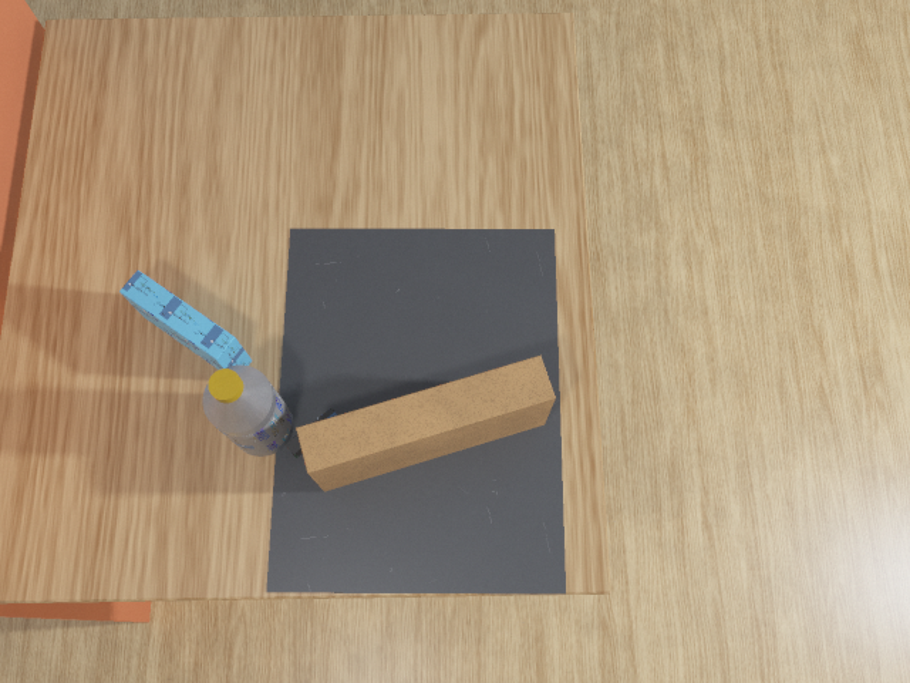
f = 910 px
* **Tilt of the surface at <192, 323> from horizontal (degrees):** 0
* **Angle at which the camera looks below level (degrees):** 72
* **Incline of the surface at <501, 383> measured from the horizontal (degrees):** 0
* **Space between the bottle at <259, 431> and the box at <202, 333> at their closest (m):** 0.027
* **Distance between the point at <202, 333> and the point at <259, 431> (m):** 0.130
